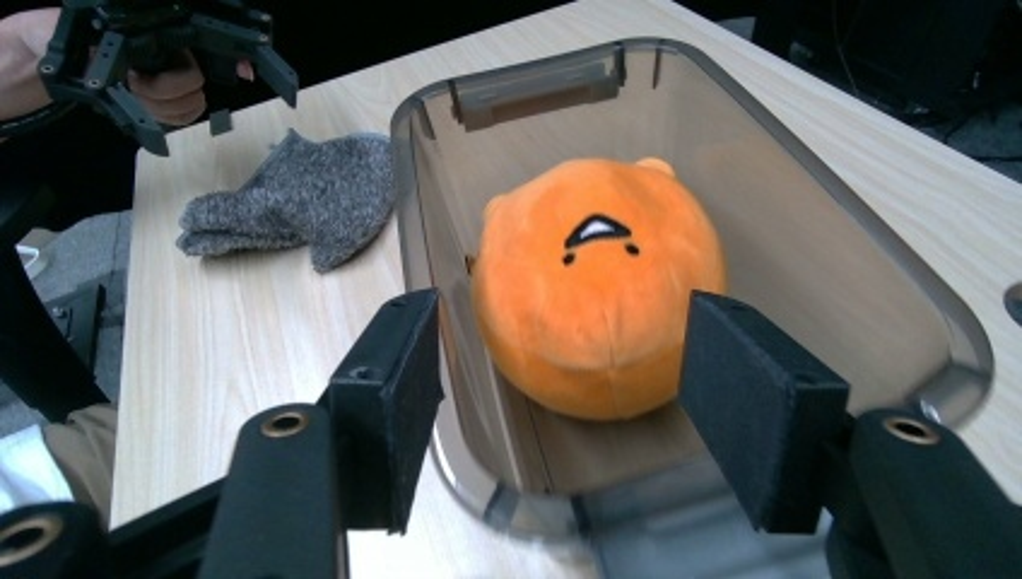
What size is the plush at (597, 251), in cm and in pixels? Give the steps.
Real size: about 12.0 cm
Edges: (597, 160), (597, 418)
Apparent size = 418 - 160 = 258 px
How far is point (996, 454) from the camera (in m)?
0.249
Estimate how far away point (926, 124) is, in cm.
142.7
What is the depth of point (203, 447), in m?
0.302
